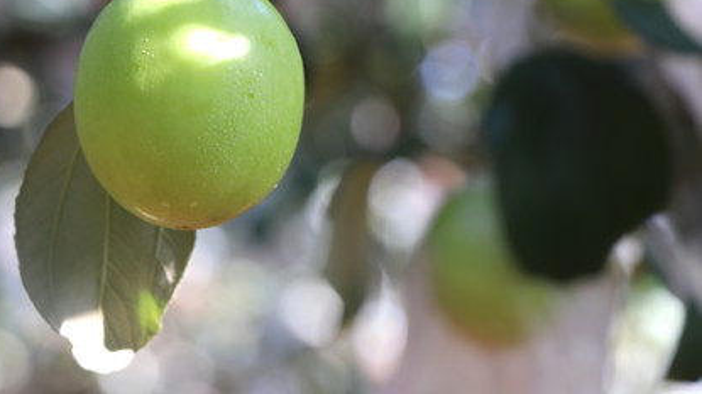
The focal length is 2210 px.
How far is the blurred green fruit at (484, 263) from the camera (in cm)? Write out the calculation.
Edge pixels: (441, 209), (525, 337)
Actual size ≈ 4.8 cm
Size in the image = √((525 - 441)² + (337 - 209)²) = 153 px
Depth = focal length × actual size / size in the image = 2210 × 4.8 / 153 = 69.3 cm
